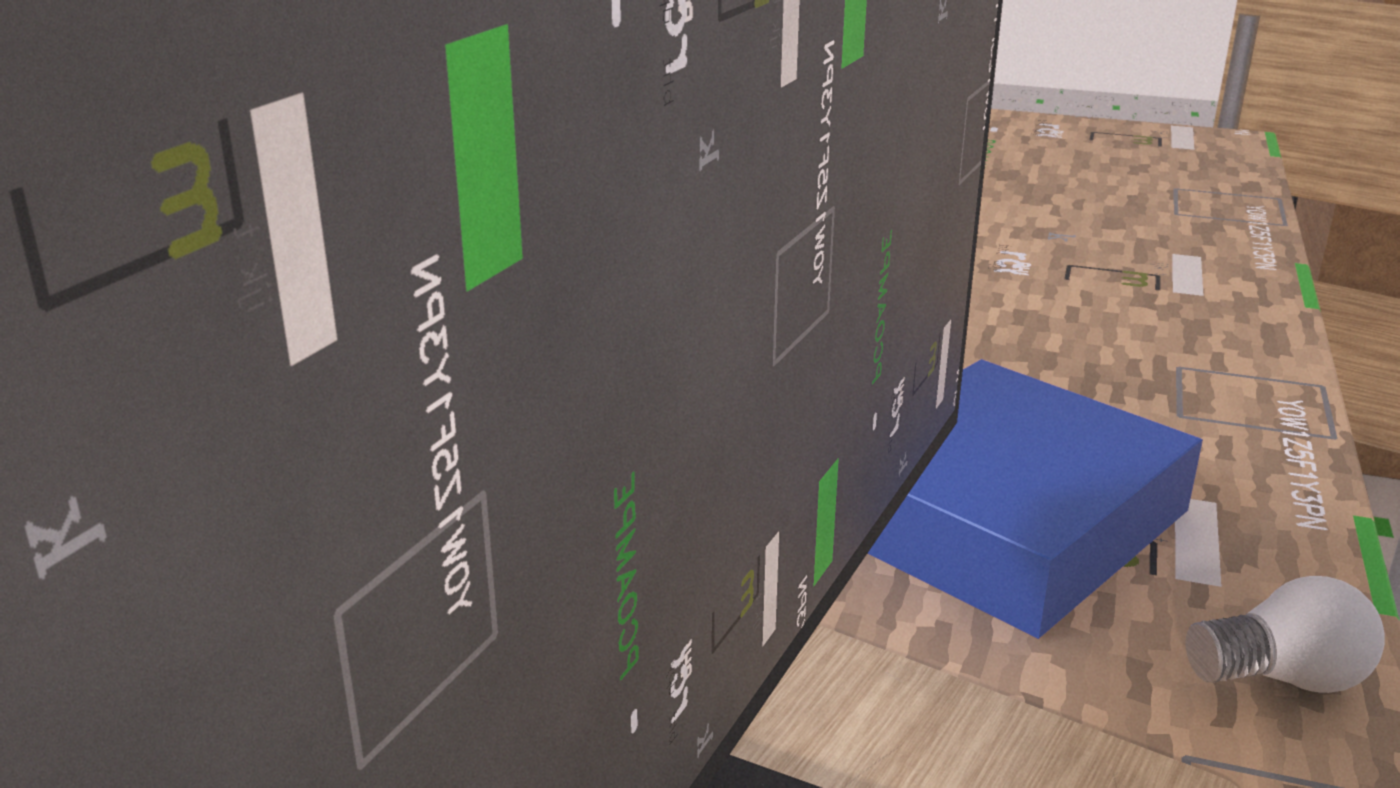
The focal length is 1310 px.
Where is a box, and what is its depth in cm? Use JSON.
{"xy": [1037, 498], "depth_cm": 61.5}
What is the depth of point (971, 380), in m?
0.722
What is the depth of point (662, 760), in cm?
34.3
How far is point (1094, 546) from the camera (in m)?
0.604
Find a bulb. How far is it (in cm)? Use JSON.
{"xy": [1294, 638], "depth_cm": 53.8}
